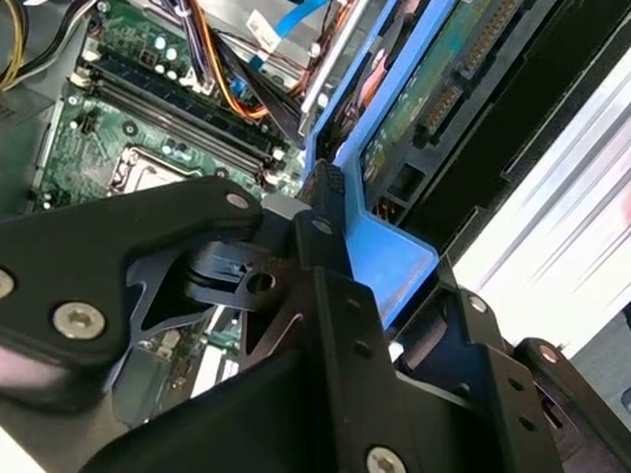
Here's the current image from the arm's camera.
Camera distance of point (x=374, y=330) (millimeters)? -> 87 mm
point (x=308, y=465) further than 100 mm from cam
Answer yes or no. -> no
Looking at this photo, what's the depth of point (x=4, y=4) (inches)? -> 14.4 in
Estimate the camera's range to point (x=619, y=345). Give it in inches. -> 60.1 in
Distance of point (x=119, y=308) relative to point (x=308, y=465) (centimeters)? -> 3.4 cm
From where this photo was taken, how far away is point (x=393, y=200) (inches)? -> 5.6 in
